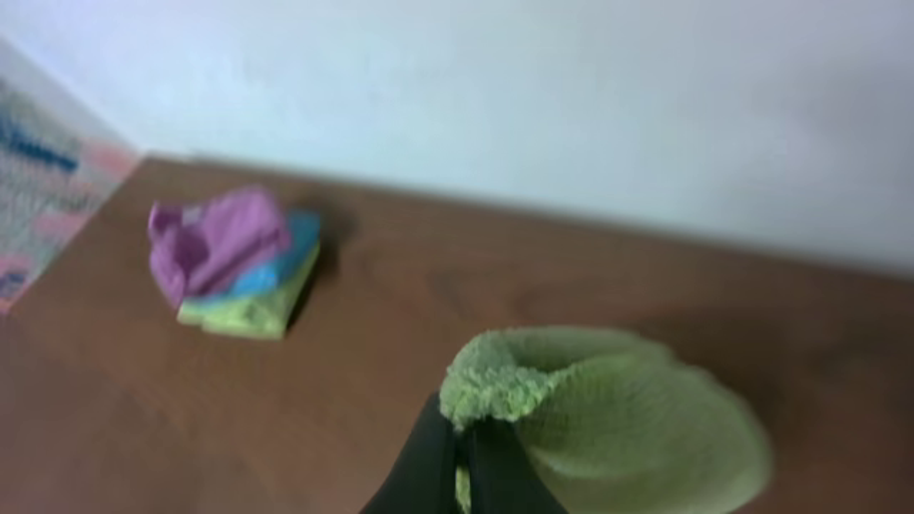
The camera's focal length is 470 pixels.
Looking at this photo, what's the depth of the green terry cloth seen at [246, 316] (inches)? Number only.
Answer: 20.7
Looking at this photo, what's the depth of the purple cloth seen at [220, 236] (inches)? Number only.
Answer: 20.7
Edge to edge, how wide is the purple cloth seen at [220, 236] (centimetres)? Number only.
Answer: 15.5
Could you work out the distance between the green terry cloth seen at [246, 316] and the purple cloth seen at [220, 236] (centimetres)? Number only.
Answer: 9.6
